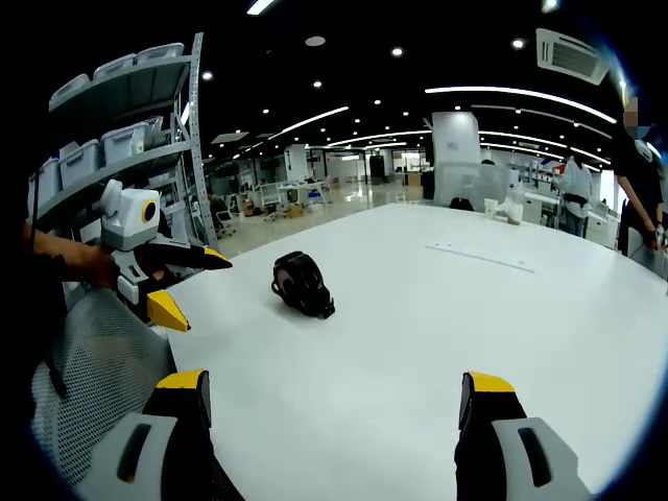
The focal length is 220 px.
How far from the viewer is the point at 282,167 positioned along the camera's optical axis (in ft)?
17.081

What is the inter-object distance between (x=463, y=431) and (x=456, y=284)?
1.091ft

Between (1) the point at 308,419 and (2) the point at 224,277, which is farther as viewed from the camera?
(2) the point at 224,277

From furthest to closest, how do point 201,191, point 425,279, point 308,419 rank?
point 201,191
point 425,279
point 308,419

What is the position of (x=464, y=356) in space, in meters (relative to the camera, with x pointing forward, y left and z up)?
(0.211, -0.149, -0.105)

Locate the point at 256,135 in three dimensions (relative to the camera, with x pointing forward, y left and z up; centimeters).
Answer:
(460.2, 204.8, 332.1)

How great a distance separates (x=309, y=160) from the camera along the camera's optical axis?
5.083m

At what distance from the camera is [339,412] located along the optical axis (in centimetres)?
17.5

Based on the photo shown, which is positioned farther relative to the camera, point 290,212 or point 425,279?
point 290,212

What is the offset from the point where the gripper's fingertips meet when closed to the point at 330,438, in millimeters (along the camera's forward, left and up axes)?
(24, 10, -88)

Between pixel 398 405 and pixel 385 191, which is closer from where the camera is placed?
pixel 398 405

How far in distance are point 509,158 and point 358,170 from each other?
4556 mm

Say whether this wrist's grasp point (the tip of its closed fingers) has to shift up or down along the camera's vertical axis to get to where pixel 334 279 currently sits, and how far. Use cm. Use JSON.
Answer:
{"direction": "up", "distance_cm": 3.7}

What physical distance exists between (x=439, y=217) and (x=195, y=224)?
147.2cm

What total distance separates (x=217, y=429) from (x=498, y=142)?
23.854 feet

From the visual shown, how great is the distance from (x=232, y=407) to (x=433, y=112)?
5797 millimetres

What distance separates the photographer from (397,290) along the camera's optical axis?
0.362 metres

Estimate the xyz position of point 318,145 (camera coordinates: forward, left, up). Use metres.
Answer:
(5.003, 0.469, 3.071)

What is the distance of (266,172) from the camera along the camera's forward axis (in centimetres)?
521.0

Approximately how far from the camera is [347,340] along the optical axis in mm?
267

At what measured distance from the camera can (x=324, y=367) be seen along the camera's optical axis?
0.755 feet

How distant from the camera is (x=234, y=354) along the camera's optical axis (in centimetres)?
25.7

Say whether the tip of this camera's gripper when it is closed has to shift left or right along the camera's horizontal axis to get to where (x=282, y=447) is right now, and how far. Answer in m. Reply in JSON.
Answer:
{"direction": "left", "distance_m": 0.052}

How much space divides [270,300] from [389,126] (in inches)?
228.23

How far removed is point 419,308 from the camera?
0.309 meters

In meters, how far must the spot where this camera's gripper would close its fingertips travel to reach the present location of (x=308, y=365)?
0.126

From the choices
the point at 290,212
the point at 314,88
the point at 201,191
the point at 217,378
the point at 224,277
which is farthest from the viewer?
the point at 290,212
